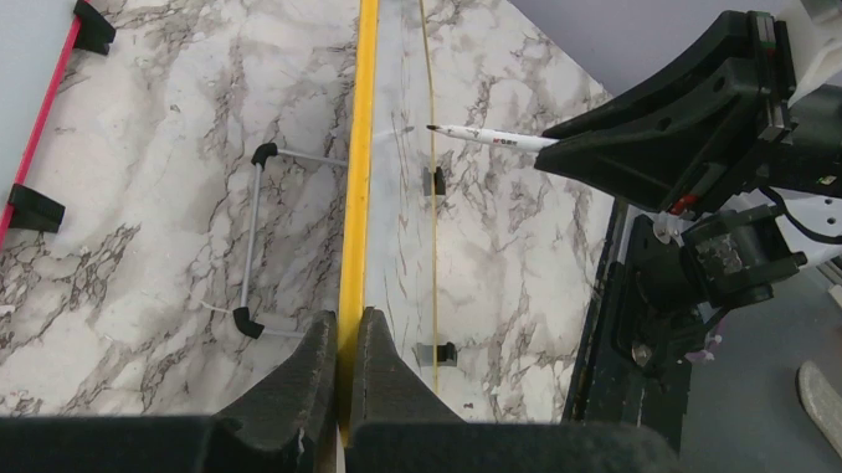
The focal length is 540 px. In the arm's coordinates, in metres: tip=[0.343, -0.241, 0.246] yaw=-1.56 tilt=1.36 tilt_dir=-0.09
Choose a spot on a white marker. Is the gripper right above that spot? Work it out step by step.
White marker: at (528, 143)
Going straight down, the gripper lands at: (200, 435)
Gap right in the image ≈ 0.152 m
Gap up in the image ≈ 0.166 m
Image right, in the arm's axes = (cos(yaw), sin(yaw)) = (cos(-1.56), sin(-1.56)) = (0.011, -1.000)
Image up, in the arm's axes = (-sin(yaw), cos(yaw)) = (1.000, 0.011)
Move = gap right × image right + gap up × image up = 0.152 × (0.011, -1.000) + 0.166 × (1.000, 0.011) = (0.168, -0.150) m
Target = tip + move = (0.343, -0.241) + (0.168, -0.150) = (0.511, -0.391) m
Length of the move = √(0.168² + (-0.150)²) = 0.225 m
Lined up (within 0.02 m)? 0.225 ≥ 0.02, so no
